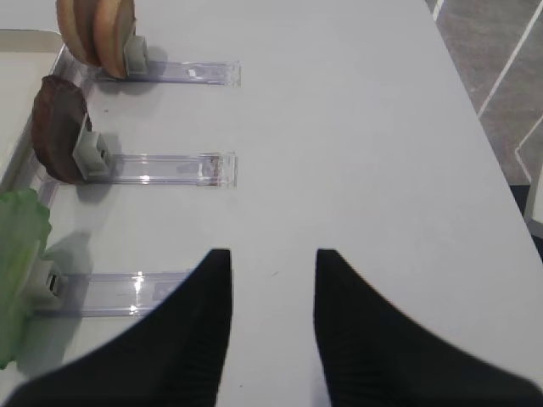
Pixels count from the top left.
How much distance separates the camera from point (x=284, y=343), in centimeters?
The depth is 28.1 centimeters.
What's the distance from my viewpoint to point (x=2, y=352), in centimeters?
Roughly 22.6 centimeters.
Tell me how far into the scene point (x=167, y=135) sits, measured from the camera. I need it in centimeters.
39.1 centimeters or so.
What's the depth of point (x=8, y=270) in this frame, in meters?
Looks like 0.228 meters.
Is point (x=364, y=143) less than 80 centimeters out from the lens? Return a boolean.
True
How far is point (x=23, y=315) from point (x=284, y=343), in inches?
It's about 6.5 inches.
